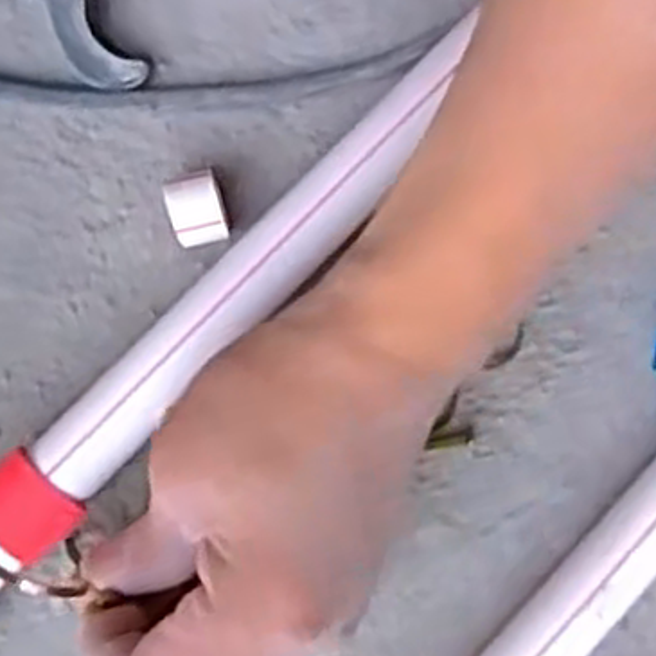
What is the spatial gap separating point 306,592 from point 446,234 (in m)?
0.10

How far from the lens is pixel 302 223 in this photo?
42.2 cm

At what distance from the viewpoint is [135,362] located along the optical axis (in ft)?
1.39

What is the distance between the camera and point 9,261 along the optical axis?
45.7cm

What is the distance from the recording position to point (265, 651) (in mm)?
337

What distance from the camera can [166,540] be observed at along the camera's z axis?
37.8 centimetres

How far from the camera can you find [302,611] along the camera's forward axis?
1.100ft

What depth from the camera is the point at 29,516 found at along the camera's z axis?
409 mm

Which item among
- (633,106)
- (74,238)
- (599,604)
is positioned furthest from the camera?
(74,238)

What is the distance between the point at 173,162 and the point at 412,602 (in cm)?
17.6

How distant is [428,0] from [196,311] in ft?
0.49

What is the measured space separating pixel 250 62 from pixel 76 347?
12.1 centimetres

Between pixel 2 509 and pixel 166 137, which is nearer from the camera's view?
pixel 2 509

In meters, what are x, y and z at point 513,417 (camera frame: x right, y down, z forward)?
(0.064, 0.031, 0.440)

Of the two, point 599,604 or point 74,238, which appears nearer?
point 599,604

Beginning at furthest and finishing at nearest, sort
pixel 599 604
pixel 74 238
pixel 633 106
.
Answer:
1. pixel 74 238
2. pixel 599 604
3. pixel 633 106

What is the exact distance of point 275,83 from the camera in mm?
454

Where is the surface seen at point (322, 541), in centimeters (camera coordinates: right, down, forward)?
(-0.1, 5.6, 34.1)

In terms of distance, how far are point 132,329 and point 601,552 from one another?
0.18 meters

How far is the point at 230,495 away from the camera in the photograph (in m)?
0.35

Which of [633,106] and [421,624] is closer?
[633,106]

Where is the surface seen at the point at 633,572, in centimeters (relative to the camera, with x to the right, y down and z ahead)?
(9.7, 7.7, 40.6)

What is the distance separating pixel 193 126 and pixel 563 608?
0.690 ft
